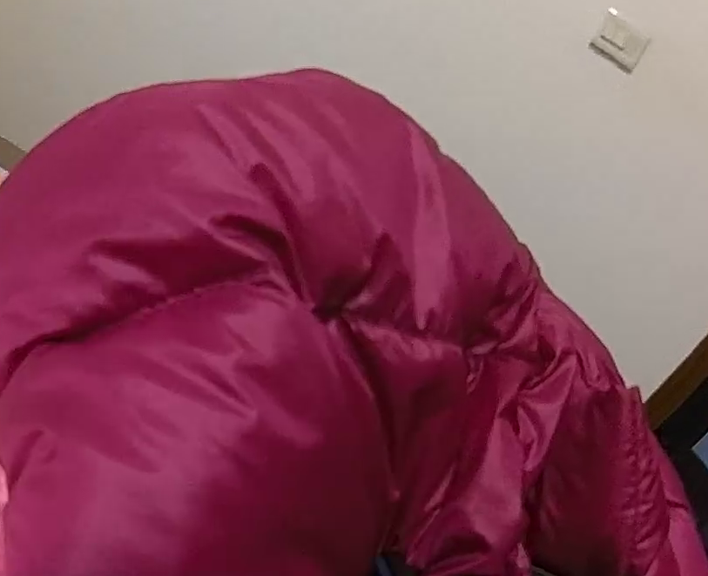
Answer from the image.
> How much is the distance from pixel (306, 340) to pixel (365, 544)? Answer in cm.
Approx. 3.7 centimeters
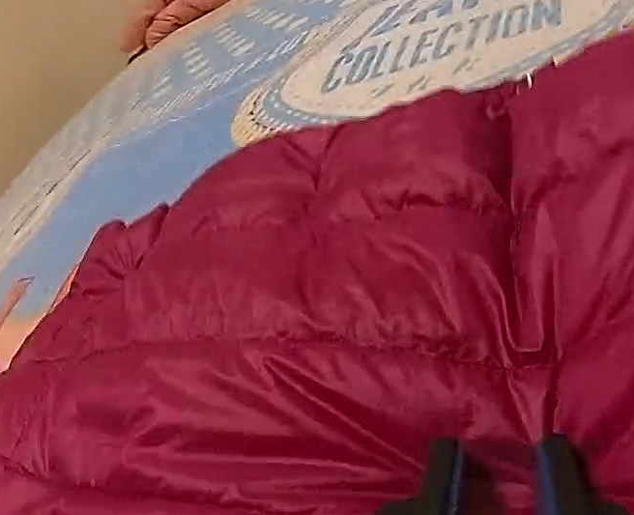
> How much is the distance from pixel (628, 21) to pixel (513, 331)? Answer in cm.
Approx. 22.8 centimeters
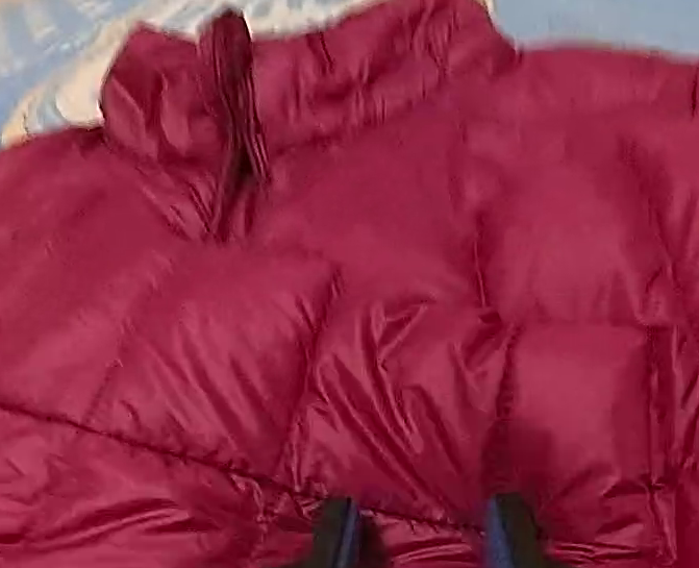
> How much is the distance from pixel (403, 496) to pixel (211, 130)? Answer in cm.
Approx. 15.6 centimeters
